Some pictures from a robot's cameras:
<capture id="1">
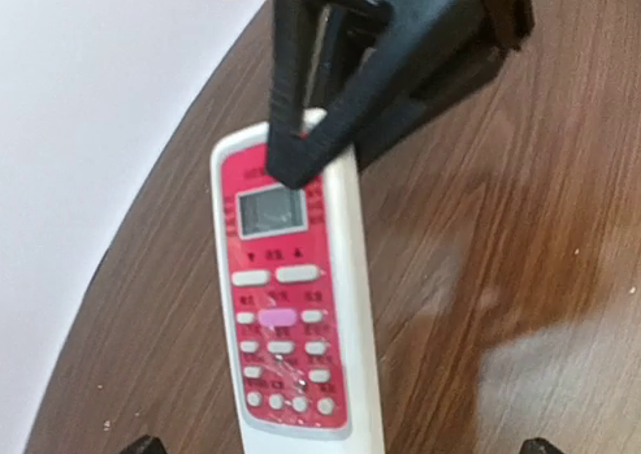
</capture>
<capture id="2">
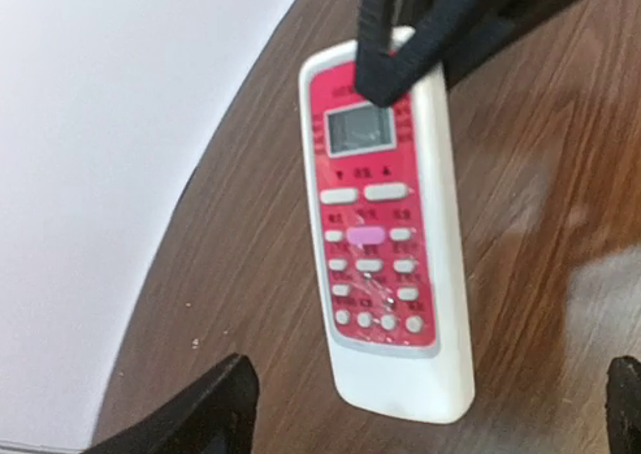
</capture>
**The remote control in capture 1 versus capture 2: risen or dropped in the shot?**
dropped

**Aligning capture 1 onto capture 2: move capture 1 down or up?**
up

